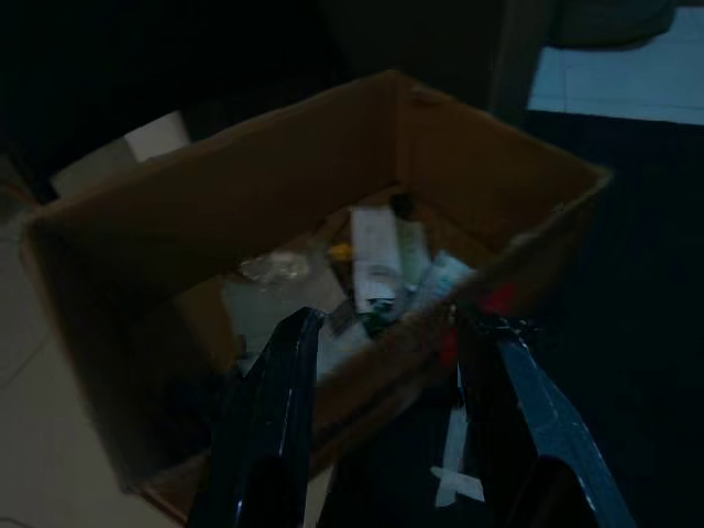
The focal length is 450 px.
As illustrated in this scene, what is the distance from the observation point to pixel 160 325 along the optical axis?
52.0 cm

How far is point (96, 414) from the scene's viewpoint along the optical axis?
0.869 ft

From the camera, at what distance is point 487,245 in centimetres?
56.9

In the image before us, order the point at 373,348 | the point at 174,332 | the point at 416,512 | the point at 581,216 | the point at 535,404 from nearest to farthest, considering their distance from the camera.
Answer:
the point at 535,404
the point at 373,348
the point at 581,216
the point at 174,332
the point at 416,512

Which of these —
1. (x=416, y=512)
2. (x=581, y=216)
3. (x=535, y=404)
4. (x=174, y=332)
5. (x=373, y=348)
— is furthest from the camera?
(x=416, y=512)

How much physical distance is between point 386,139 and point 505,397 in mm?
561

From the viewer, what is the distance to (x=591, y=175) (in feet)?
1.315

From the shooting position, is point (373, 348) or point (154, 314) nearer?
point (373, 348)

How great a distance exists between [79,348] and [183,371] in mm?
176

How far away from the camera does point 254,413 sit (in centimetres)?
7.1

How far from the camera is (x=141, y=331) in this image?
0.514 metres

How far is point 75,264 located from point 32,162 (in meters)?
0.117

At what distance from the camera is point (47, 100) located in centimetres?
46.5

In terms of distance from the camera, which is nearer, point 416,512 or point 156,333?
point 156,333

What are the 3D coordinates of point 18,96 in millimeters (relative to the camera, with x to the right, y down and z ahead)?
(-336, -165, 449)

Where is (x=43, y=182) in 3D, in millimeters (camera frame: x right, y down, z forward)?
(-324, -83, 467)

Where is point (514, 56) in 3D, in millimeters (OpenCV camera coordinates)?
(202, -263, 577)

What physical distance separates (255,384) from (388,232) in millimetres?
473

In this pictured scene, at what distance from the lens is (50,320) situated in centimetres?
31.9

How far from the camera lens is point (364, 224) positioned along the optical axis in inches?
21.80

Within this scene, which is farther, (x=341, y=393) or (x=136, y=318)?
(x=136, y=318)

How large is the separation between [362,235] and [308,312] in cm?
43.9

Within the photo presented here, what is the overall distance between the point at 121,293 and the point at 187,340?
3.44 inches
